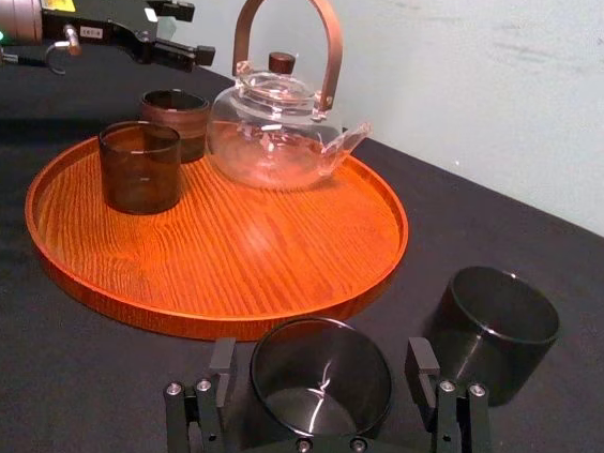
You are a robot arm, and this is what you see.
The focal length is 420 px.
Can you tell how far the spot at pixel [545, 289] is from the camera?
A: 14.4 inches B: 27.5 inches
A: 14.4 inches
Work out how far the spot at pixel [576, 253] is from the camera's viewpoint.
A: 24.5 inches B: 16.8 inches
B: 16.8 inches
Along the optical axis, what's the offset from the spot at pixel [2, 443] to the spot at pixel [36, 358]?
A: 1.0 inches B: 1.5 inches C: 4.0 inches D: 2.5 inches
B: 1.5 inches
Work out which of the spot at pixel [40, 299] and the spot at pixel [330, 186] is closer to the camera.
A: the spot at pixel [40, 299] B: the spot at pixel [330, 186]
A: the spot at pixel [40, 299]
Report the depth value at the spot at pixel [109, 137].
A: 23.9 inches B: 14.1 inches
B: 14.1 inches
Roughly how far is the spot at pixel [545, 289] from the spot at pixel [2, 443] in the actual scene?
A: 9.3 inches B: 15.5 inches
B: 15.5 inches
